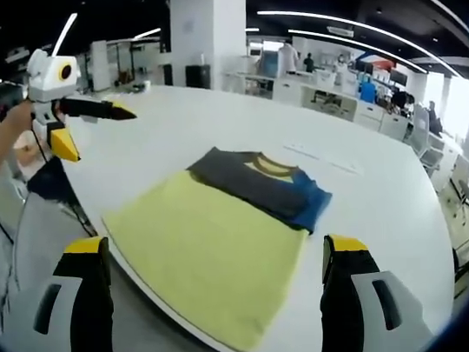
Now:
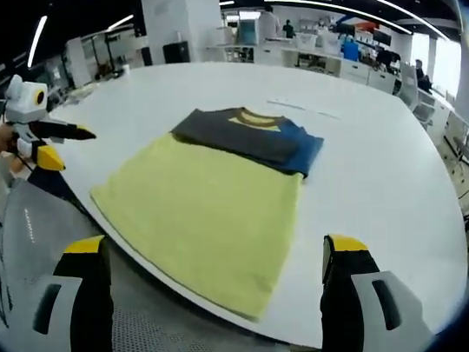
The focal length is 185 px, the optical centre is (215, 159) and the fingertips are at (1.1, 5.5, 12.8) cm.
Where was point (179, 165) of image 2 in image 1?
[192, 206]
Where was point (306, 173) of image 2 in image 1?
[311, 229]
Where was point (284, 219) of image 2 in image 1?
[285, 272]
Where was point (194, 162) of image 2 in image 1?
[206, 204]
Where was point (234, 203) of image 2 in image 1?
[241, 253]
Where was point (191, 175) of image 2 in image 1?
[203, 218]
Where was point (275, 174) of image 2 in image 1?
[283, 227]
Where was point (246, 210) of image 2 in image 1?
[251, 261]
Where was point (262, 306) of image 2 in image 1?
[253, 343]
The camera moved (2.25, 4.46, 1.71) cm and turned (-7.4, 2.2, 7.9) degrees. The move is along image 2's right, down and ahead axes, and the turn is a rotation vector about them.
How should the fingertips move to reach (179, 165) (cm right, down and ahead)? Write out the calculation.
Match in image 1: (192, 206)
Lens distortion: too large to triangulate
Depth by eye: about 36.8 cm
Right of the camera: about -7.4 cm
Down from the camera: about 1.3 cm
From the fingertips = (right, down, depth) - fingertips = (-7.4, 1.3, 36.8) - (1.1, 5.5, 12.8) = (-8.5, -4.2, 24.0) cm
Would the fingertips close on that exact spot? no
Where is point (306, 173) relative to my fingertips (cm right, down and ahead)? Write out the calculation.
Match in image 1: (311, 229)
Lens distortion: too large to triangulate
Depth by eye: about 29.9 cm
Right of the camera: about 16.0 cm
Down from the camera: about 2.5 cm
From the fingertips = (right, down, depth) - fingertips = (16.0, 2.5, 29.9) - (1.1, 5.5, 12.8) = (14.9, -3.0, 17.1) cm
Would the fingertips close on that exact spot? no
